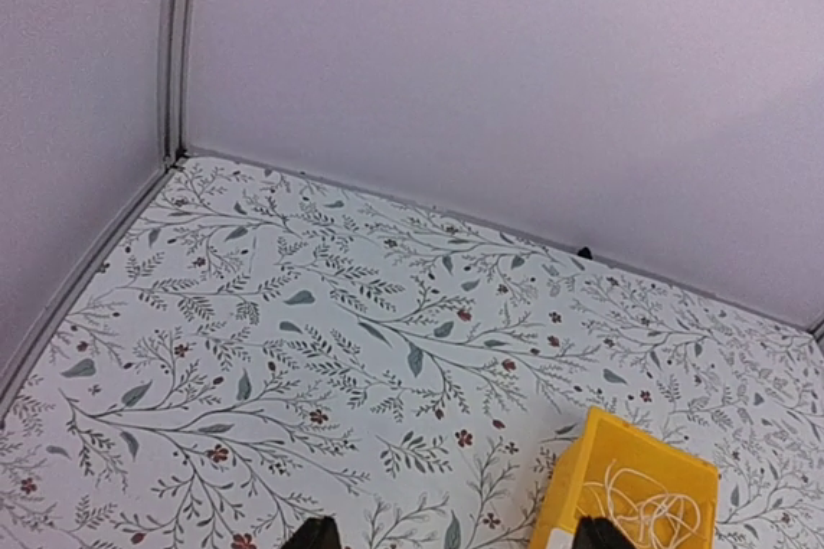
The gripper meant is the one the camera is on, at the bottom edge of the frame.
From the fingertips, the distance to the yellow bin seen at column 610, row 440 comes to 0.33 m.
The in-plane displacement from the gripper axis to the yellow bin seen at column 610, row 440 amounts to 0.13 m right and 0.19 m down.
